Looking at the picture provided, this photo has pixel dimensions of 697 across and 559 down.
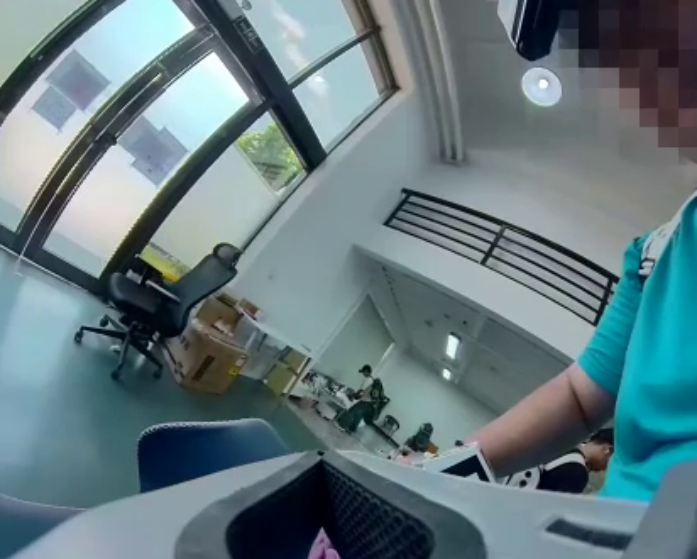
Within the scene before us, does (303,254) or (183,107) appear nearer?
(183,107)

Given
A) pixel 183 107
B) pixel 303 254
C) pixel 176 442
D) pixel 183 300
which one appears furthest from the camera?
pixel 303 254

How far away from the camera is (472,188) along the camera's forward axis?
3910mm

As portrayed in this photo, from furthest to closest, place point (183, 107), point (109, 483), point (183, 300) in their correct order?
point (183, 107)
point (183, 300)
point (109, 483)

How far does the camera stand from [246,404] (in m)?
2.196

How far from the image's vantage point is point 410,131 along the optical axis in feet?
12.362

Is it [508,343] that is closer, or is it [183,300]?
[183,300]

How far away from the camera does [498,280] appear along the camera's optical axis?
2901 millimetres

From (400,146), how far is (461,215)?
1.346 m

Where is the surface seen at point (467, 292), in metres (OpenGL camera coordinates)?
(1.408, -0.119, -2.937)

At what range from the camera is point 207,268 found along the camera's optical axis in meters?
1.810

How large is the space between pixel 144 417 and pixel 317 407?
3242mm

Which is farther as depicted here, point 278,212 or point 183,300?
point 278,212

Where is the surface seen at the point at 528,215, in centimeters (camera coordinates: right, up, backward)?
(258.5, 98.7, -339.3)

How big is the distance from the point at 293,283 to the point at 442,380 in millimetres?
4734

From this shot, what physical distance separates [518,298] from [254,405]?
3161 millimetres

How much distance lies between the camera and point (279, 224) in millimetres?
2795

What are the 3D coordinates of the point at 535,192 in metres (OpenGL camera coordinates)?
(2.864, 1.424, -3.558)

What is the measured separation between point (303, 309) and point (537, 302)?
2.959m

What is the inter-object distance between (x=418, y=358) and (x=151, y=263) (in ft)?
20.270

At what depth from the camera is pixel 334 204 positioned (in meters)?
3.230

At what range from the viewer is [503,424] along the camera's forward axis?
313 mm

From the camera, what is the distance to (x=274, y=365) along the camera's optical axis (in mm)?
3184
